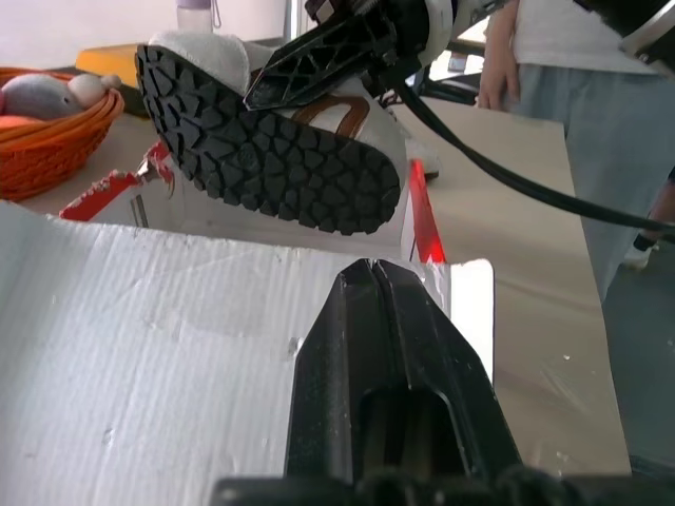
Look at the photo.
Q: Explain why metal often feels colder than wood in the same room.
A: Metal conducts heat away from your skin faster than wood does.
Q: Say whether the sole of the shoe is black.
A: Yes, it is black.
Q: Give the 3D distance separating the person at (x=575, y=117) and pixel (x=138, y=451). (in inches)
A: 37.5
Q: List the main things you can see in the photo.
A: There are black robot grippers, a shoe, an orange basket with a grey toy-like item, an open box, a table and a person.
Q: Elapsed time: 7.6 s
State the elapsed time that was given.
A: 7.6 seconds
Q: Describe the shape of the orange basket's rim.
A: The basket's rim looks rounded and curved.
